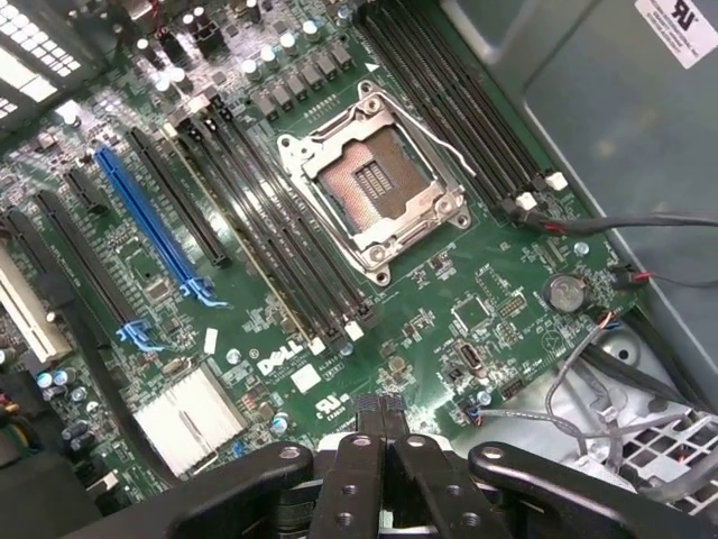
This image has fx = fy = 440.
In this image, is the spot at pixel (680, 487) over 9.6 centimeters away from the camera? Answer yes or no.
Yes.
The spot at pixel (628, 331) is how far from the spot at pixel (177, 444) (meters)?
0.269 meters.
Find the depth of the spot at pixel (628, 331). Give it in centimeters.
26.6 centimeters.
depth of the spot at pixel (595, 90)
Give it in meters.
0.197 meters.
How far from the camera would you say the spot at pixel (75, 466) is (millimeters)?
239 millimeters.
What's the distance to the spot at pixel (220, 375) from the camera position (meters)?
0.245 meters.
